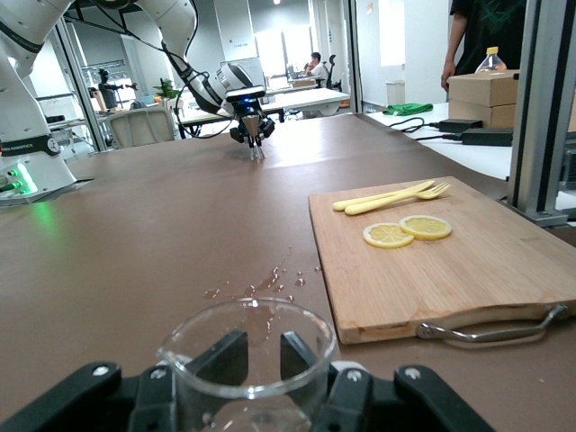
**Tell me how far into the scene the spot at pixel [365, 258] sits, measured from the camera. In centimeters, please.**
36.3

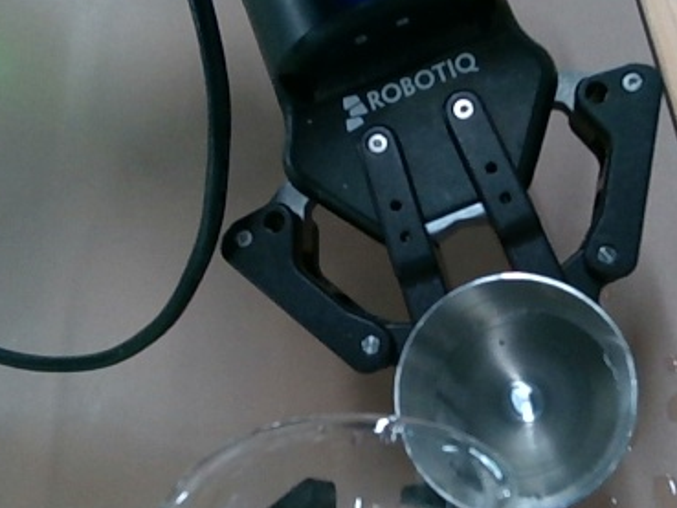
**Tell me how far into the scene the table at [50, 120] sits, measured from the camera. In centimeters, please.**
52.9

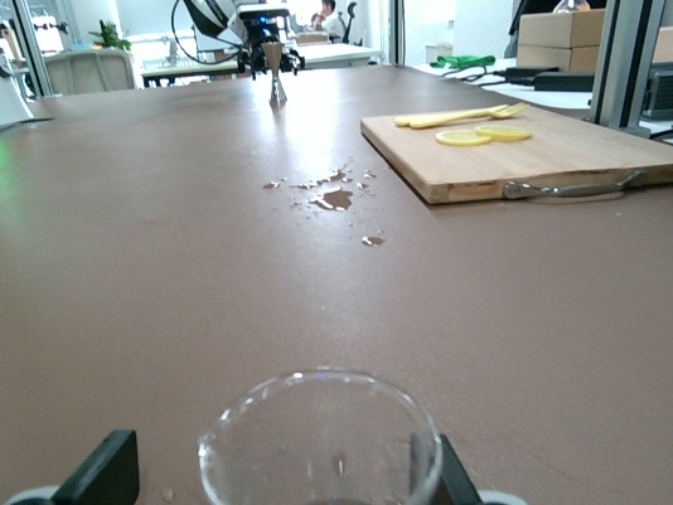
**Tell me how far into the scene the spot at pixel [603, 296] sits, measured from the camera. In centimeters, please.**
25.6

